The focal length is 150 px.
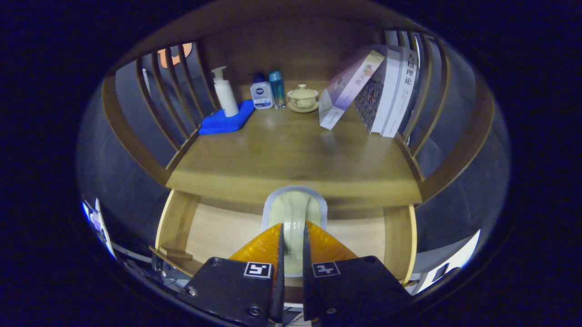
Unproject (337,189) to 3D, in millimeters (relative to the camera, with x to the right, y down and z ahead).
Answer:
(69, 37, 234)

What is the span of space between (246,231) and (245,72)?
496 millimetres

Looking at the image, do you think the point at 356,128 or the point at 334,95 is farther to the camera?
the point at 356,128

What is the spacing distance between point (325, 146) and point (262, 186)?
157 millimetres

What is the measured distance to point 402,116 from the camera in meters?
0.244

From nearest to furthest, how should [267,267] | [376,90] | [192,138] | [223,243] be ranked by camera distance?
1. [267,267]
2. [376,90]
3. [223,243]
4. [192,138]

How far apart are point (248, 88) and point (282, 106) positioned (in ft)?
0.430

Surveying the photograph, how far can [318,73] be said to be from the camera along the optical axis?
33.2 centimetres

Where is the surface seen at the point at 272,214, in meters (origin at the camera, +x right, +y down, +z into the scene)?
(-0.026, 0.059, 0.163)

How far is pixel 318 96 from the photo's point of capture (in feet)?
1.285

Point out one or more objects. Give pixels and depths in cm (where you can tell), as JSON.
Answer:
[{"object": "lidded cup", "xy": [302, 97], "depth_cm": 33.5}, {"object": "white pump bottle", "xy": [225, 92], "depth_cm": 32.1}, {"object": "slatted rail", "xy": [420, 109]}, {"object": "small lotion bottle", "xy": [261, 94], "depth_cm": 37.0}, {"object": "folded blue cloth", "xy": [226, 120], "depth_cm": 35.5}]

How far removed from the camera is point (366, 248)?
0.260 metres

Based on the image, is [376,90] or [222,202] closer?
[376,90]

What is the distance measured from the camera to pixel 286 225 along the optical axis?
13.6cm

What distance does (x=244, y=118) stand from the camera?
372 millimetres

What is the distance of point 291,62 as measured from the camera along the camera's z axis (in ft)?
1.003

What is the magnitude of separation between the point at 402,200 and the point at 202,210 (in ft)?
1.520

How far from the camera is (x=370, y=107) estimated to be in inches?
11.36
